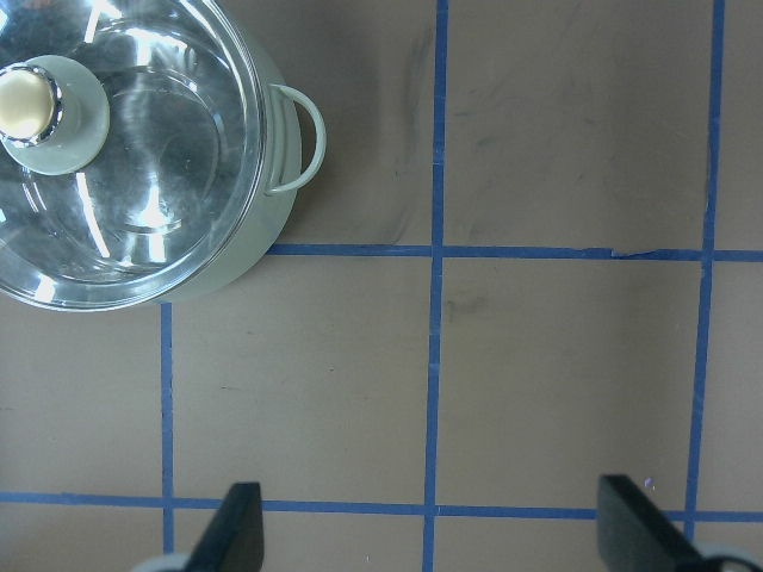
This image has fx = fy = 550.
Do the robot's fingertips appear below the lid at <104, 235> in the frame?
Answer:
Yes.
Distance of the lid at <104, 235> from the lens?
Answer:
0.375 metres, roughly.
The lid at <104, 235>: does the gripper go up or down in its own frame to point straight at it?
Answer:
You'd move up.
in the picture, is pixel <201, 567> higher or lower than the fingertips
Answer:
Pixel <201, 567> is lower in the picture.
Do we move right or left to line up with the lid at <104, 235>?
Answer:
I'd say left.
